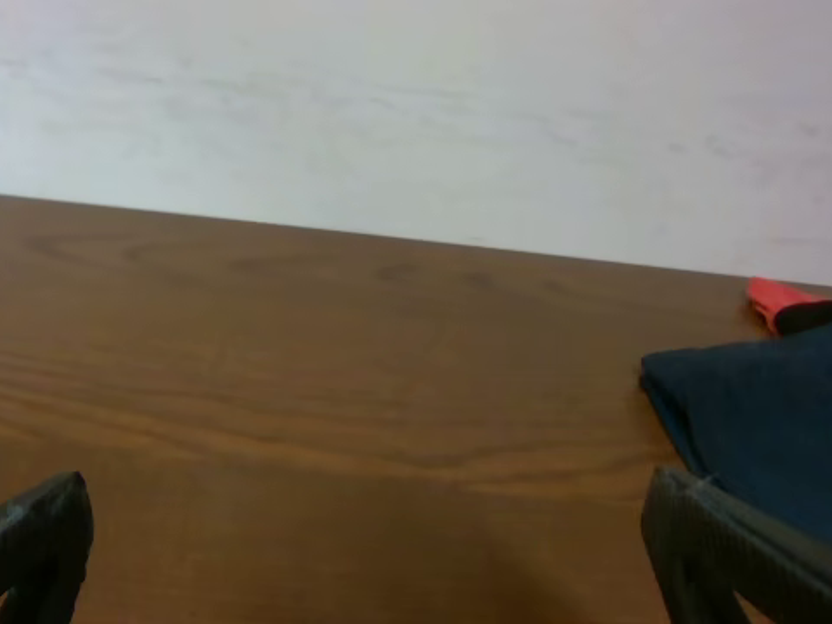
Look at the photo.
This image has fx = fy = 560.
Question: I'm aiming for the dark blue garment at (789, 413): left or right from here?
a. left b. right
Answer: b

Question: How much reach is still needed along the approach axis to get level with the dark blue garment?
a. 22 centimeters b. 47 centimeters
Answer: a

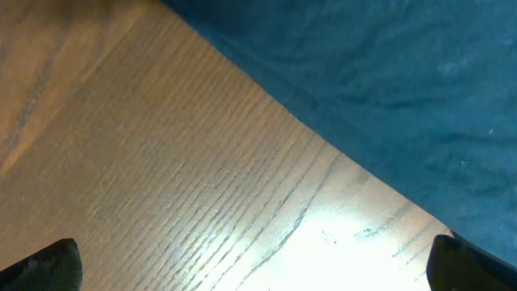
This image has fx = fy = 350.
Question: I'm aiming for the dark blue garment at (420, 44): left or right from here?
a. right b. left
Answer: a

Question: How much reach is still needed along the approach axis to get level with the dark blue garment?
a. 8 centimeters b. 4 centimeters c. 14 centimeters d. 26 centimeters
Answer: c

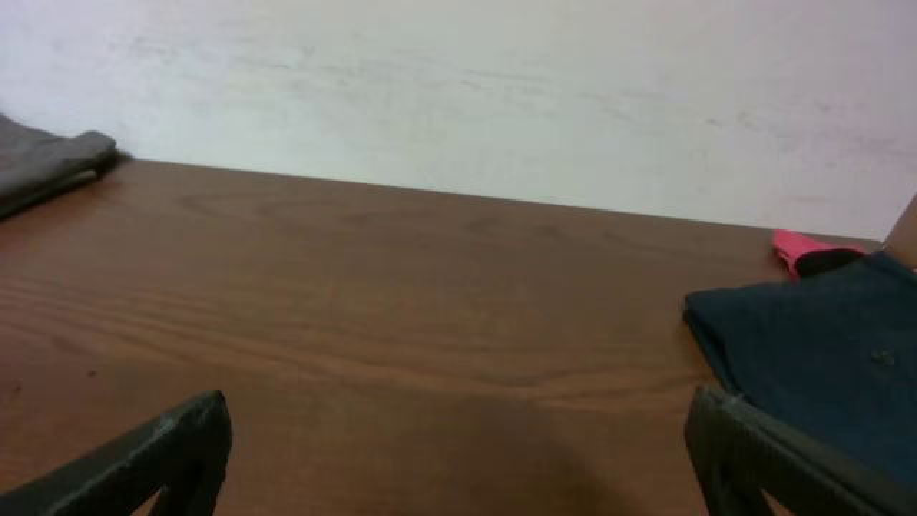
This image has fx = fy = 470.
Question: I'm aiming for the dark blue garment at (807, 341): left or right from here?
a. right b. left
Answer: a

Question: How much reach is still needed along the approach axis to get level with the dark blue garment?
a. 13 centimeters b. 22 centimeters c. 65 centimeters d. 38 centimeters
Answer: b

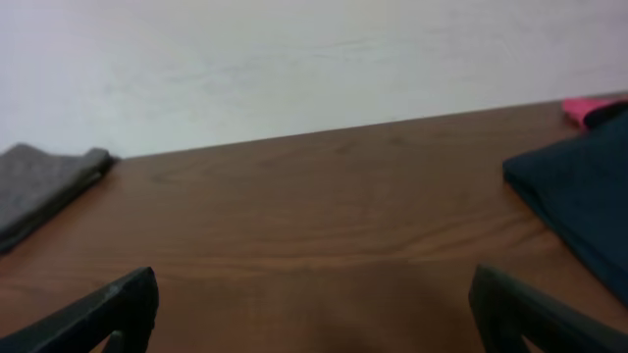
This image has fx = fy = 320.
Question: I'm aiming for the dark blue garment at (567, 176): left or right from here?
a. left b. right
Answer: b

Question: How much reach is still needed along the approach axis to get level with the dark blue garment?
a. 23 centimeters b. 49 centimeters
Answer: a

